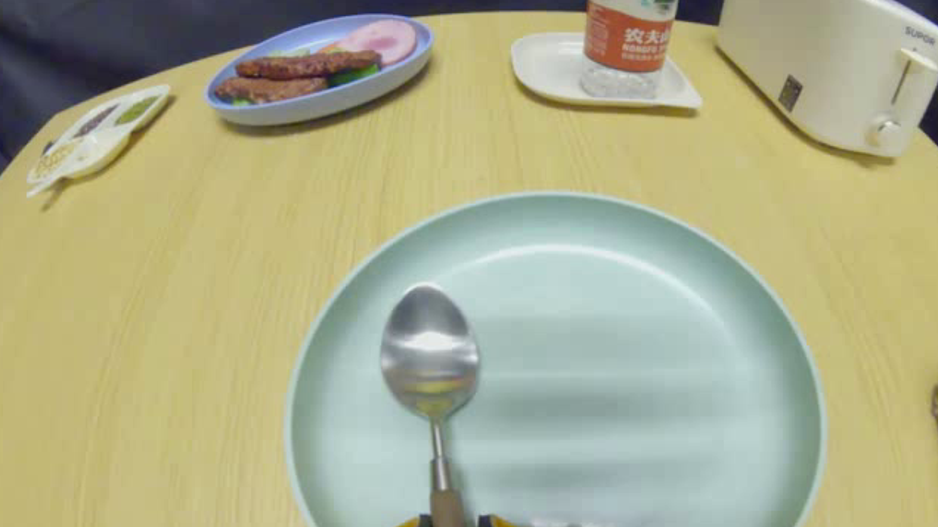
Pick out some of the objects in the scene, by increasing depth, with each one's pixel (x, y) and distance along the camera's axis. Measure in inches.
- brown sausage: [234, 89], 12.8 in
- white square plate: [548, 65], 13.8 in
- blue oval plate: [312, 36], 15.4 in

